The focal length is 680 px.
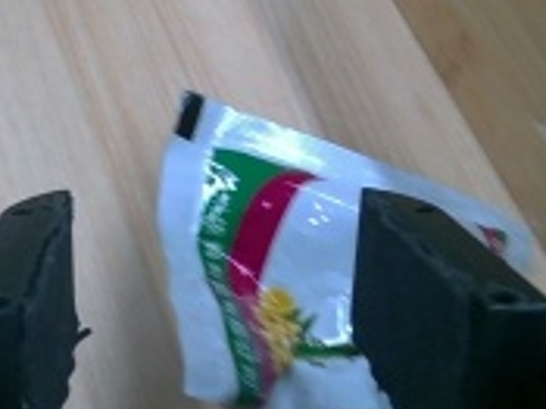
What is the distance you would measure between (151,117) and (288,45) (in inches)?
1.64

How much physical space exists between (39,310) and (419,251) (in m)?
0.04

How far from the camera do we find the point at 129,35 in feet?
0.56

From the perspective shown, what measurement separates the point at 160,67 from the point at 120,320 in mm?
66

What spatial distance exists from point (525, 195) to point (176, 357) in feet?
0.28

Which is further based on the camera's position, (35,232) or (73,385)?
(73,385)

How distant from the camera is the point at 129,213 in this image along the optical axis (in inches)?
5.89

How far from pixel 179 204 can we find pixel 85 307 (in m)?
0.03

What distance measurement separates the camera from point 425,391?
0.08 metres

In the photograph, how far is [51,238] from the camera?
82mm

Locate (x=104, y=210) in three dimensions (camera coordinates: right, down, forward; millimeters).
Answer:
(-38, 1, 149)

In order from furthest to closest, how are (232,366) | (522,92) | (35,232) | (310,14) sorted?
(310,14), (522,92), (232,366), (35,232)

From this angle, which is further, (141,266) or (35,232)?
(141,266)

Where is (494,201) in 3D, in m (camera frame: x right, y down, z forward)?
(0.049, -0.001, 0.165)

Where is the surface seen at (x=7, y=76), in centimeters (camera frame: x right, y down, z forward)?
(-6.6, -3.2, 16.1)

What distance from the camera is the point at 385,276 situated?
9.4 centimetres

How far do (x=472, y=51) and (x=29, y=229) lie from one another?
118mm

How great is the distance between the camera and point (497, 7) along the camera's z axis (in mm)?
154

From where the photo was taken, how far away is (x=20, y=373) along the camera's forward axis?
67mm

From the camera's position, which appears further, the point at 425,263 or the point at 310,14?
the point at 310,14

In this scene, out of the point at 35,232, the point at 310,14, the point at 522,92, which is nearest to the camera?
the point at 35,232

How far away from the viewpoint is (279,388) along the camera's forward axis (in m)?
0.13

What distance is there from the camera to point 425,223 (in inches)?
3.65
